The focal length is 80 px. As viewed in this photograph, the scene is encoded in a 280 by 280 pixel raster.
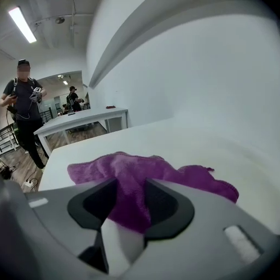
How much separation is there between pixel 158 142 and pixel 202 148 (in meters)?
0.122

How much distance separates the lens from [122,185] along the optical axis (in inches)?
3.98

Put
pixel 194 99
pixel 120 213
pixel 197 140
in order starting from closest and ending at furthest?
pixel 120 213 < pixel 197 140 < pixel 194 99

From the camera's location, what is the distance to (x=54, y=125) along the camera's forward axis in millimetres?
497

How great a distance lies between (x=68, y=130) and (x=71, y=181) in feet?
10.699

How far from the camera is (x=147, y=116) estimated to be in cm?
65.3

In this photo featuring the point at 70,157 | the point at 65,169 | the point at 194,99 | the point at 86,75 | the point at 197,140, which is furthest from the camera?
the point at 86,75

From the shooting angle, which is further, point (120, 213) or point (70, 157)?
point (70, 157)

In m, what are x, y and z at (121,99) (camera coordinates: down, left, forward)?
(-0.496, 0.225, 0.930)

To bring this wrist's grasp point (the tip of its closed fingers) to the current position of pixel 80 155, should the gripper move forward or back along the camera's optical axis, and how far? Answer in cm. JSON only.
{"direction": "forward", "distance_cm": 6.4}

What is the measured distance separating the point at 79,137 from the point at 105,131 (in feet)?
2.387

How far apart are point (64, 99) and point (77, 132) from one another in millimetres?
2228

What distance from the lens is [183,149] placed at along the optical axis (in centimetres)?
19.7

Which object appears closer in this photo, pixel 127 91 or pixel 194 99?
pixel 194 99

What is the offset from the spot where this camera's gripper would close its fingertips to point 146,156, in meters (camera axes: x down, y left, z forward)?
(-0.015, -0.033, 0.071)

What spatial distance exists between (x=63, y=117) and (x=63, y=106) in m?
3.481

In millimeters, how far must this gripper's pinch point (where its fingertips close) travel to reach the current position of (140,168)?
25

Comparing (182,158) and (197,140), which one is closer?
(182,158)

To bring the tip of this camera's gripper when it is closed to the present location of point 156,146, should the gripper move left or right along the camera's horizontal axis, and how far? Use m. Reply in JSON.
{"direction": "right", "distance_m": 0.061}

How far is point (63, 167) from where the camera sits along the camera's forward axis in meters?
0.131

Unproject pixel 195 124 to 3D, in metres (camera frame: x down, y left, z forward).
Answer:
(-0.072, -0.275, 0.369)

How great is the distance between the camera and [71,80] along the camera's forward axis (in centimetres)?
232.8

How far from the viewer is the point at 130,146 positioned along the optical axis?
0.208 meters

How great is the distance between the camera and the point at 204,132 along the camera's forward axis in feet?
0.968

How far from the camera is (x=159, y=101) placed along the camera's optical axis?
0.516 m

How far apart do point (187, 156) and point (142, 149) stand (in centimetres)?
10.5

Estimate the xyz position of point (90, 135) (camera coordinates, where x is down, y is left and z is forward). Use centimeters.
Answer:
(-12.2, 132.8, 198.1)
